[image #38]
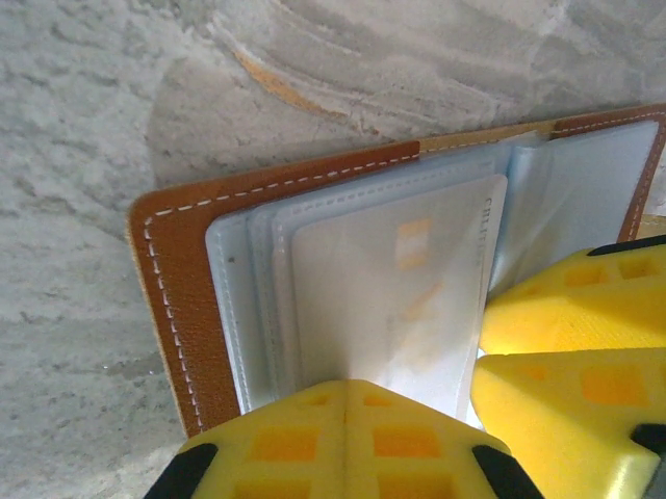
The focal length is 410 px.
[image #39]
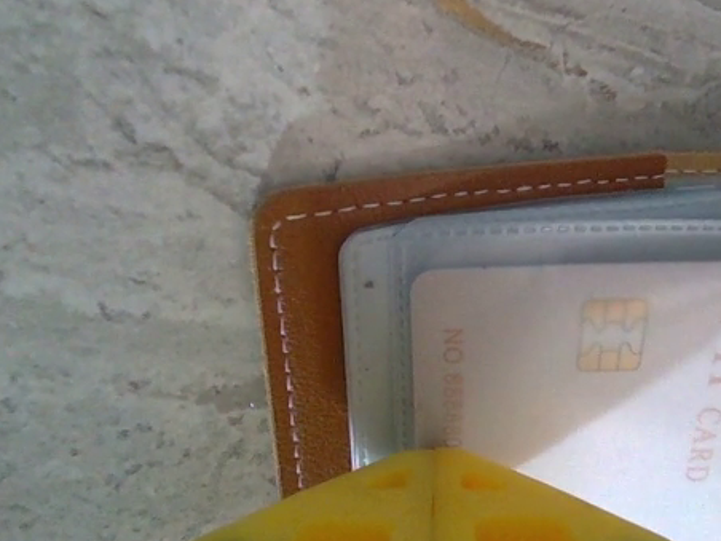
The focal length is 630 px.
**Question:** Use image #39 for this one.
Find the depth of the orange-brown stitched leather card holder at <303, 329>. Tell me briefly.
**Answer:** That's 8.1 cm.

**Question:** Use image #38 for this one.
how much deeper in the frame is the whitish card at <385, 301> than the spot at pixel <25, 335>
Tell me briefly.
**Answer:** Roughly 2.6 cm.

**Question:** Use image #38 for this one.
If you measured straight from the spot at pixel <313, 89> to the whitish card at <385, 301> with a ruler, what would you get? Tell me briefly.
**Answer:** Straight line: 4.6 cm.

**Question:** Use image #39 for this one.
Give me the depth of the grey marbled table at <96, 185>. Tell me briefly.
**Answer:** I'd say 6.8 cm.

